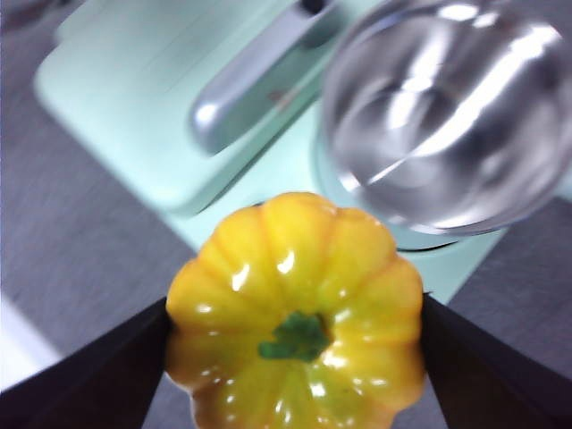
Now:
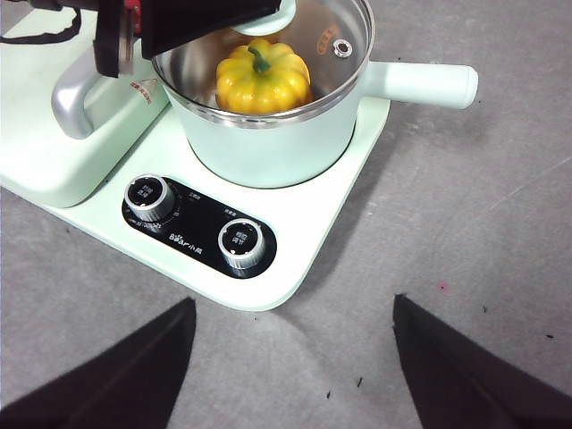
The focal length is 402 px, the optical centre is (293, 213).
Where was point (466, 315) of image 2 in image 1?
hidden
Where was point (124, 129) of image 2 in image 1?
[251, 146]
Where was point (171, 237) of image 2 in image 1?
hidden
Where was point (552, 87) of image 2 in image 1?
out of view
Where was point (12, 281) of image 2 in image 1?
[105, 260]
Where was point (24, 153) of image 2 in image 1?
[145, 158]
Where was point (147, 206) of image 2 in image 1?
hidden
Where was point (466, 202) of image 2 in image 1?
out of view
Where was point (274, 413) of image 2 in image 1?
out of view
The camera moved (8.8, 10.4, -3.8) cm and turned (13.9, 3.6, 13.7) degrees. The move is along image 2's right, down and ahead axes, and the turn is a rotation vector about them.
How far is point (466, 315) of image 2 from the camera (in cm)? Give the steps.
Match in image 1: hidden, so can't triangulate
Estimated depth ≈ 34.0 cm
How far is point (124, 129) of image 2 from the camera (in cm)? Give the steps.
Match in image 1: (251, 146)
Lens distortion: small
With the camera's turn undone = (251, 146) rotated by (-13.9, -3.6, -13.7) degrees = (223, 258)
Disparity in y = 258 − 129 = 129 px
Pixels from centre = 258 − 213 = 45 px
Depth = (focal length × move down − pixels from centre × move ahead) ÷ disparity = (402 × 10.4 − 45 × (-3.8)) ÷ 129 = (4180.8 − (-171)) ÷ 129 = 4351.8 ÷ 129 = 33.7 cm
